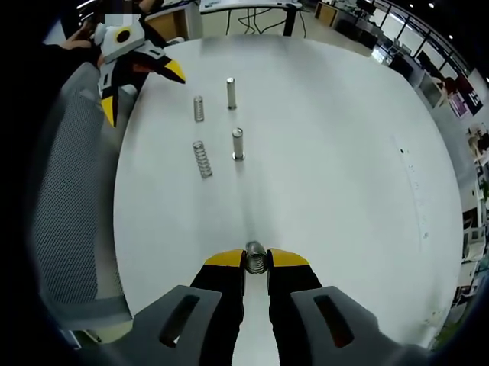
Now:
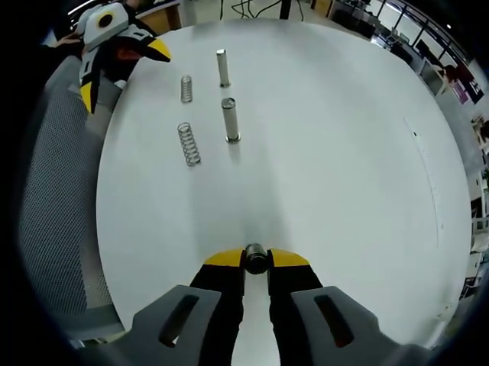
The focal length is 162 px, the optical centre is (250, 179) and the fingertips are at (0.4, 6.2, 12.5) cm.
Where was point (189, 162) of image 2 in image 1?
[203, 175]
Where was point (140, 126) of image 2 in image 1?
[157, 139]
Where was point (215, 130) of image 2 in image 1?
[223, 148]
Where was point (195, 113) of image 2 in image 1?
[206, 131]
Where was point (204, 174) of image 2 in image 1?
[214, 186]
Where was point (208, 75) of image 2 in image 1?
[217, 95]
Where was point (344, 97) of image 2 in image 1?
[337, 118]
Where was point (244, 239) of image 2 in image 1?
[245, 241]
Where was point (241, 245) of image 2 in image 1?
[241, 246]
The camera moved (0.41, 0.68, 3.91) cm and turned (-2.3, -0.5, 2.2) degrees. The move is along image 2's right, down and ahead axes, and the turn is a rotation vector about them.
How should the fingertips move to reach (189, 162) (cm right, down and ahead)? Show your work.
Same point in image 1: (203, 175)
Lens distortion: too large to triangulate
Depth by eye ≈ 16.5 cm
Right of the camera ≈ -6.6 cm
Down from the camera ≈ -1.9 cm
Offset = (right, down, depth) − fingertips = (-6.6, -1.9, 16.5) − (0.4, 6.2, 12.5) = (-7.0, -8.1, 4.0) cm
Would the fingertips close on that exact spot? no
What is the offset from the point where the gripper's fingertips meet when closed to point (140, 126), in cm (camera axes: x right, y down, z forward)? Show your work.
Same point in image 1: (157, 139)
Lens distortion: too large to triangulate
Depth by eye ≈ 18.1 cm
Right of the camera ≈ -15.5 cm
Down from the camera ≈ -7.5 cm
Offset = (right, down, depth) − fingertips = (-15.5, -7.5, 18.1) − (0.4, 6.2, 12.5) = (-15.9, -13.7, 5.6) cm
Would the fingertips close on that exact spot? no
